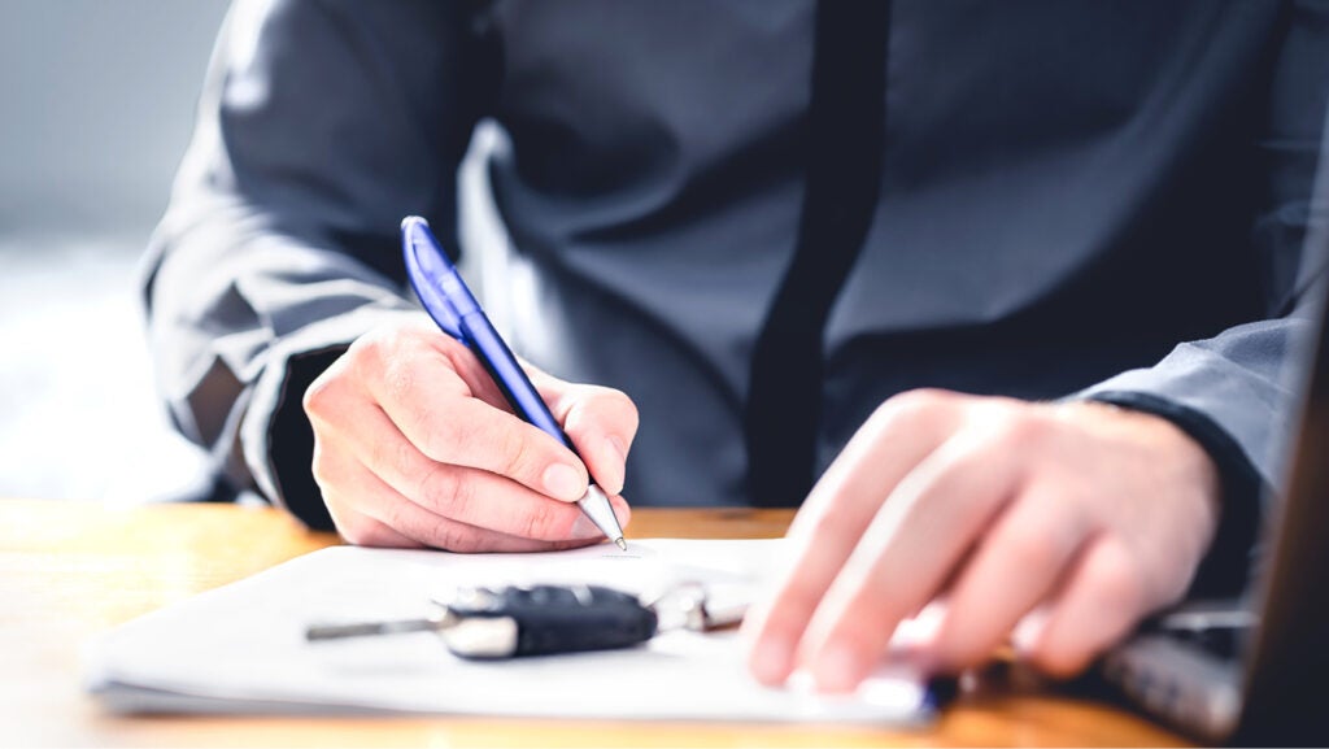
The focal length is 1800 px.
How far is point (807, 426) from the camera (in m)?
0.88
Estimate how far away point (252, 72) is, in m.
0.93
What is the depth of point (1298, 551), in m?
0.41
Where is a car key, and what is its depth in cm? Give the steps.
Pixel: (521, 623)
Edges: (306, 631), (657, 618)
Apparent size = sqrt((657 - 306)**2 + (631 - 618)**2) = 351 px
Physical size ~ 9.9 cm
Depth = focal length * physical size / apparent size = 1800 * 9.9 / 351 = 50.8 cm
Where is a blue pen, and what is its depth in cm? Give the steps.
Pixel: (487, 349)
Edges: (401, 221), (624, 548)
Apparent size = sqrt((624 - 401)**2 + (548 - 221)**2) = 396 px
Physical size ~ 15.0 cm
Depth = focal length * physical size / apparent size = 1800 * 15.0 / 396 = 68.2 cm
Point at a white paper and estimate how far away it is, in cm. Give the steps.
Pixel: (427, 679)
Edges: (108, 639), (926, 692)
Apparent size = sqrt((926 - 108)**2 + (692 - 639)**2) = 820 px
Physical size ~ 22.8 cm
Depth = focal length * physical size / apparent size = 1800 * 22.8 / 820 = 50.0 cm
